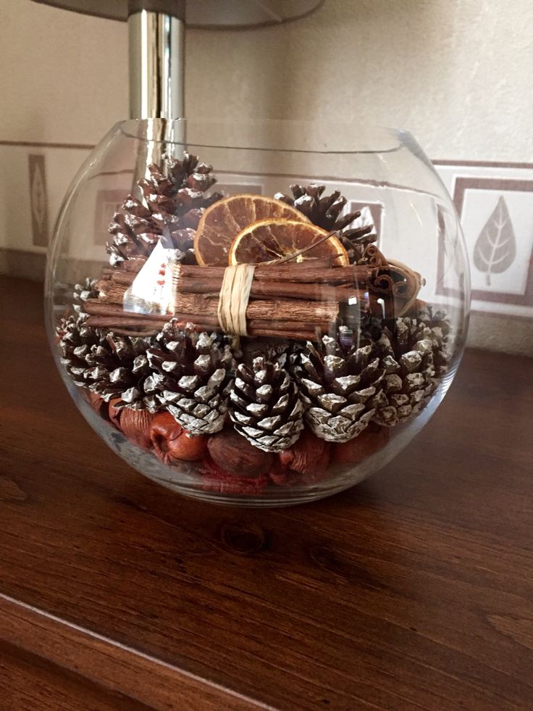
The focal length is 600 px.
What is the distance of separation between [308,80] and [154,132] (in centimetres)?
42

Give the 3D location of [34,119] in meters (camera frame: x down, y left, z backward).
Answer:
(-0.40, 0.40, -1.03)

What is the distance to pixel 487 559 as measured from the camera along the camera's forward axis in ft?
1.13

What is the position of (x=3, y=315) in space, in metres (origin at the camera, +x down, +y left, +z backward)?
(-0.05, 0.36, -0.82)

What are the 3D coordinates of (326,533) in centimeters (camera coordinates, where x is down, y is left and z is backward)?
(11, -4, -36)

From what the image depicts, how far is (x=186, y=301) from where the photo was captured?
30 centimetres

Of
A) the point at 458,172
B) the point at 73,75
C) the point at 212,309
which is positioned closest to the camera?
the point at 212,309

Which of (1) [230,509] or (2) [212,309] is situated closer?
(2) [212,309]

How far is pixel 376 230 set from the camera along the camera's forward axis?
0.40m

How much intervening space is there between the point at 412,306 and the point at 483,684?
0.19 m

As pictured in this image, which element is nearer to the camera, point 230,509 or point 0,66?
point 230,509

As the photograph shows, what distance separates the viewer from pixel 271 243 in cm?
32

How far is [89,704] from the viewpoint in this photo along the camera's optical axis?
0.31 meters

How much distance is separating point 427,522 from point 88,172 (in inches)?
12.3

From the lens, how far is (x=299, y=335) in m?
0.30

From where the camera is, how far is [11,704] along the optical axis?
33 centimetres

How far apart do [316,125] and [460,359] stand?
0.20 meters

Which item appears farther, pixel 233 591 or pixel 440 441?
pixel 440 441

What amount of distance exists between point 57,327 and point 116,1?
547 millimetres

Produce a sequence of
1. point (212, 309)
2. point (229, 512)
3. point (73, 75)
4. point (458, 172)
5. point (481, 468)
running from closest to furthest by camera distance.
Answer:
point (212, 309), point (229, 512), point (481, 468), point (458, 172), point (73, 75)

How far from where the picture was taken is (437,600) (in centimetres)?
31

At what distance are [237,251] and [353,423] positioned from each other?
0.11m

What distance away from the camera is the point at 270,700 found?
0.25m
